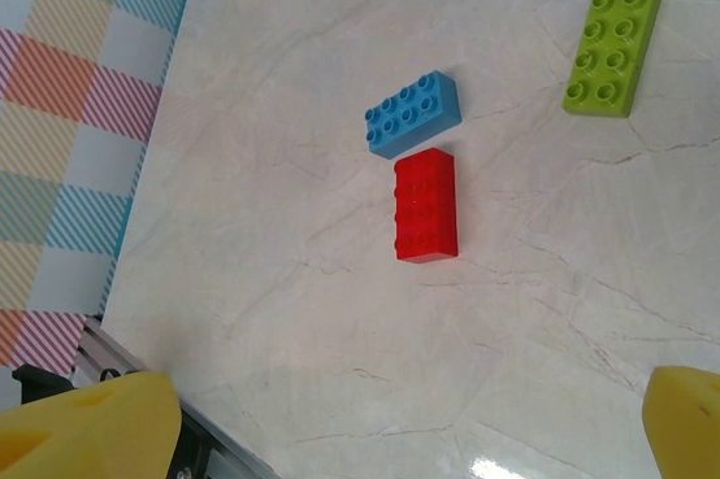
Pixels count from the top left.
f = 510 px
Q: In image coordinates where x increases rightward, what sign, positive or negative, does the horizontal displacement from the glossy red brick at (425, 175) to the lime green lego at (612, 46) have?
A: positive
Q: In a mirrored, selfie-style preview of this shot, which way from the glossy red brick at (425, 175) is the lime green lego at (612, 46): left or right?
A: left
